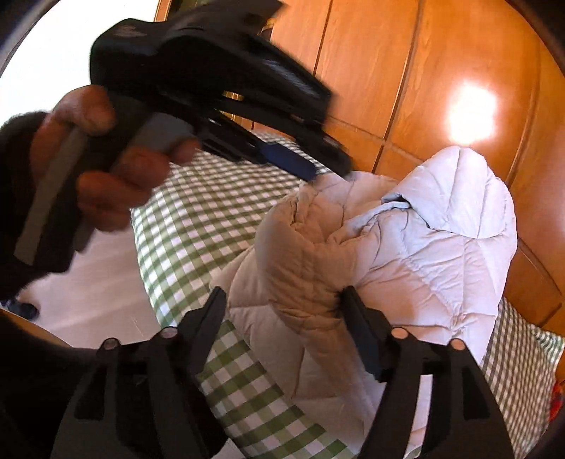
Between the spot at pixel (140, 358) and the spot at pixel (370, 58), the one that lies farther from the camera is the spot at pixel (370, 58).
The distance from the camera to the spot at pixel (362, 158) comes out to 61.7 centimeters.
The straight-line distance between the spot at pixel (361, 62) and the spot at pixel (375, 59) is 5.2 centimeters.
